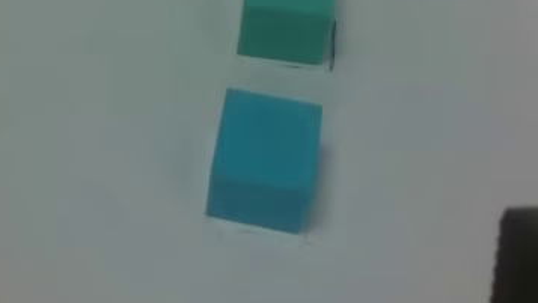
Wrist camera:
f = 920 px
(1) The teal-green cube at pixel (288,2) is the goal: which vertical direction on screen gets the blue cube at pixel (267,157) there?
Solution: up
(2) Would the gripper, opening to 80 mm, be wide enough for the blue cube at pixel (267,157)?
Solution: yes
